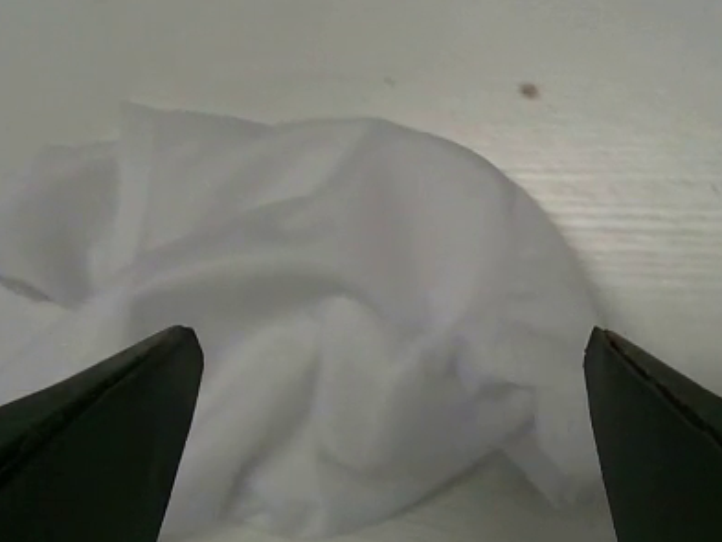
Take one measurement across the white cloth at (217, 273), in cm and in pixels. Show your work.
Physical size ~ 17.1 cm
Endpoints: (214, 523), (219, 119)
Apparent size = sqrt((219 - 214)**2 + (523 - 119)**2) = 404 px
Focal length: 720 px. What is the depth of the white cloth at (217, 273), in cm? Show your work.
Distance = focal length * physical size / apparent size = 720 * 17.1 / 404 = 30.5 cm
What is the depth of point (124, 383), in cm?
11.2
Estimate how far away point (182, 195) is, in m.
0.310
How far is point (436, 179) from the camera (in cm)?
27.9
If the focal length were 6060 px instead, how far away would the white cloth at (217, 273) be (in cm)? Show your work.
Distance = focal length * physical size / apparent size = 6060 * 17.1 / 404 = 256.5 cm
